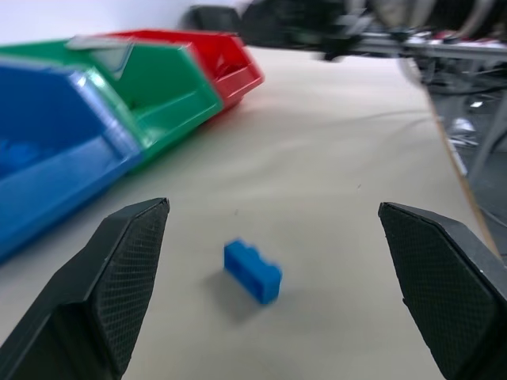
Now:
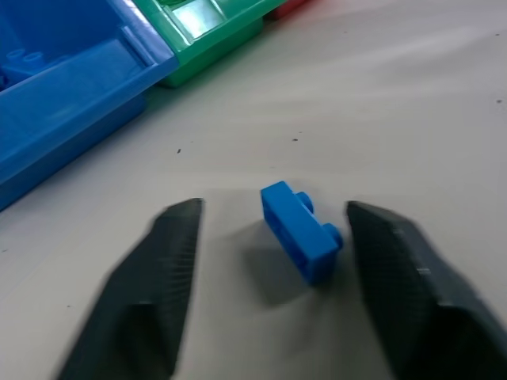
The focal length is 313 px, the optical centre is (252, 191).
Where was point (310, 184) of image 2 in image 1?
[253, 243]
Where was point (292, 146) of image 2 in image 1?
[236, 218]
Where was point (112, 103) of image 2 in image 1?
[96, 186]
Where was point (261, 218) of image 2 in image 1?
[222, 268]
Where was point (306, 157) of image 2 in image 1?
[248, 225]
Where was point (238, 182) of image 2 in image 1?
[201, 244]
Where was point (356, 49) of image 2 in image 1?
[271, 149]
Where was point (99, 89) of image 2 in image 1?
[86, 176]
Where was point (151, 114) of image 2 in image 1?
[114, 195]
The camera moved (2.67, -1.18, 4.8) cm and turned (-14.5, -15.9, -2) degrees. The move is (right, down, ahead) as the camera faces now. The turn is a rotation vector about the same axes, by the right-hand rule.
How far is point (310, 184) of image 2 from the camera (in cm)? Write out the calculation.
In image 1: (253, 243)
Lens distortion: small
Without the rotation = (253, 243) rotated by (14.5, 15.9, 2) degrees = (342, 165)
Shift in x = 342 - 310 = 32 px
Pixels from centre = 342 - 252 = 90 px
Depth = (focal length * move right - pixels from centre * move ahead) / shift = (313 * 2.67 - 90 * 4.8) / 32 = (835.71 - 432) / 32 = 403.71 / 32 = 12.6 cm
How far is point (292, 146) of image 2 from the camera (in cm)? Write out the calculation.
In image 1: (236, 218)
Lens distortion: small
Without the rotation = (236, 218) rotated by (14.5, 15.9, 2) degrees = (325, 138)
Shift in x = 325 - 292 = 33 px
Pixels from centre = 325 - 252 = 73 px
Depth = (focal length * move right - pixels from centre * move ahead) / shift = (313 * 2.67 - 73 * 4.8) / 33 = (835.71 - 350.4) / 33 = 485.31 / 33 = 14.7 cm
